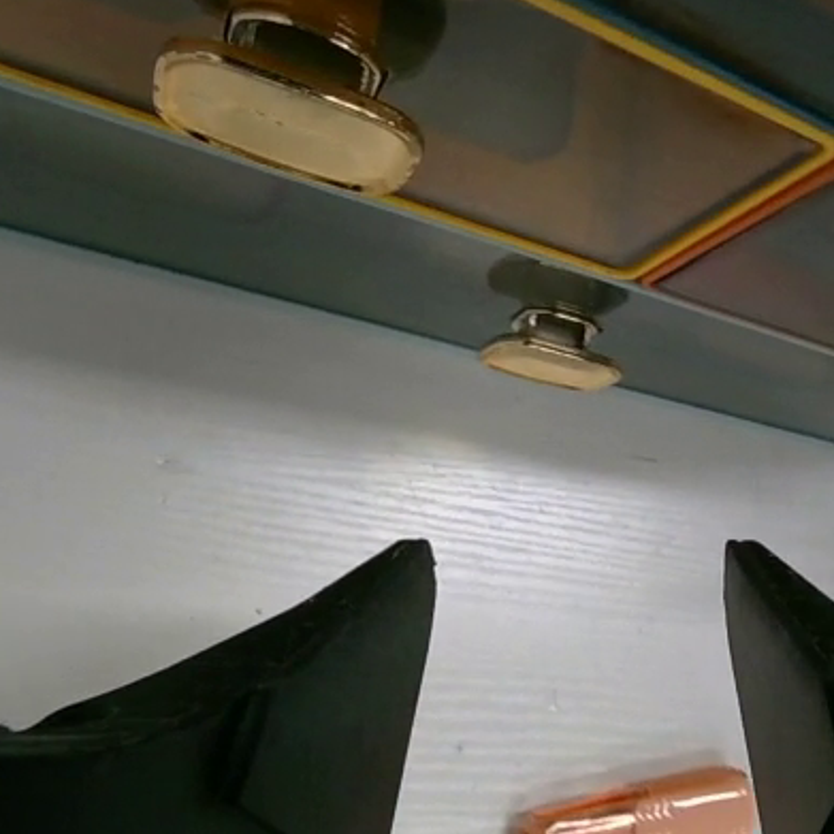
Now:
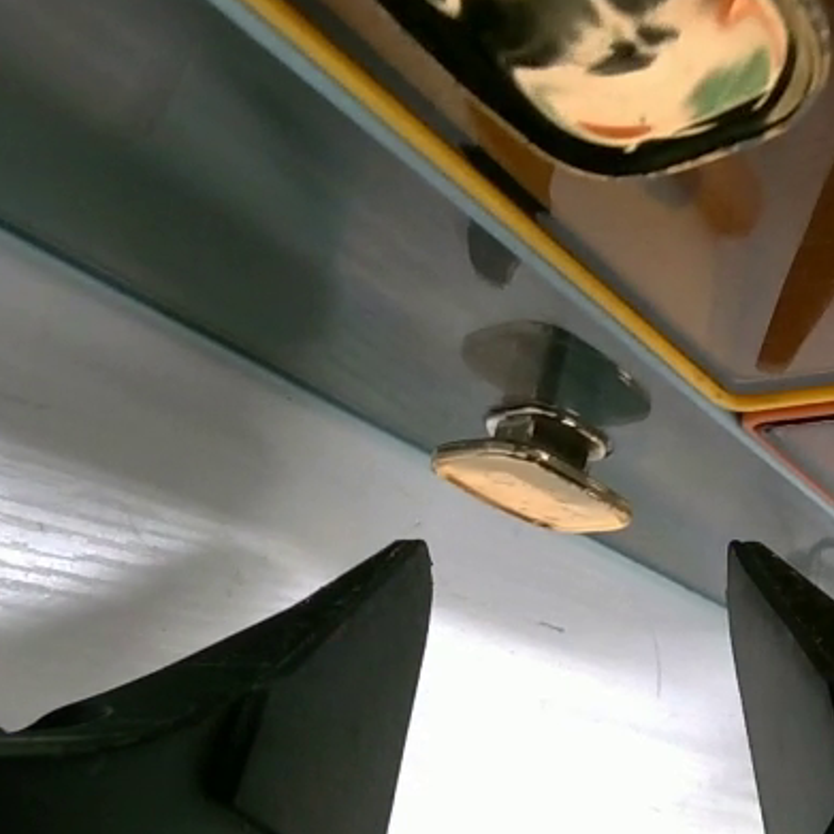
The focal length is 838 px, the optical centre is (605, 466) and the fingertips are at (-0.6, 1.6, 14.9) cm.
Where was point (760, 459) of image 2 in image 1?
[676, 305]
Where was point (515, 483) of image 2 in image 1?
[538, 363]
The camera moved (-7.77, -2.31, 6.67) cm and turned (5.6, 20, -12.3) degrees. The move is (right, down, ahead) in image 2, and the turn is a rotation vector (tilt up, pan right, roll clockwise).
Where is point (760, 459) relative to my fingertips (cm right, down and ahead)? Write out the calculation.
In image 1: (676, 305)
Lens distortion: small
With the camera's turn undone = (676, 305) rotated by (-5.6, -20, 12.3) degrees = (406, 373)
Shift in x = 406 − 760 = -354 px
Pixels from centre = 406 − 605 = -199 px
Depth = (focal length × move right − pixels from centre × move ahead) / shift = (838 × (-7.77) − (-199) × 6.67) / (-354) = (-6511.26 − (-1327.33)) / (-354) = -5183.93 / (-354) = 14.6 cm
Right of the camera = (x − centre x) × depth / focal length = (760 − 605) × 14.6 / 838 = 2.7 cm
Down from the camera = (y − centre y) × depth / focal length = (459 − 466) × 14.6 / 838 = -0.1 cm
From the fingertips = (right, down, depth) − fingertips = (2.7, -0.1, 14.6) − (-0.6, 1.6, 14.9) = (3.3, -1.7, -0.3) cm
Between the fingers? maybe
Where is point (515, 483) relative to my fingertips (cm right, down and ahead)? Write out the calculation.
In image 1: (538, 363)
Lens distortion: small
With the camera's turn undone = (538, 363) rotated by (-5.6, -20, 12.3) degrees = (244, 394)
Shift in x = 244 − 515 = -271 px
Pixels from centre = 244 − 605 = -361 px
Depth = (focal length × move right − pixels from centre × move ahead) / shift = (838 × (-7.77) − (-361) × 6.67) / (-271) = (-6511.26 − (-2407.87)) / (-271) = -4103.39 / (-271) = 15.1 cm
Right of the camera = (x − centre x) × depth / focal length = (515 − 605) × 15.1 / 838 = -1.6 cm
Down from the camera = (y − centre y) × depth / focal length = (483 − 466) × 15.1 / 838 = 0.3 cm
From the fingertips = (right, down, depth) − fingertips = (-1.6, 0.3, 15.1) − (-0.6, 1.6, 14.9) = (-1.0, -1.3, 0.2) cm
Between the fingers? maybe
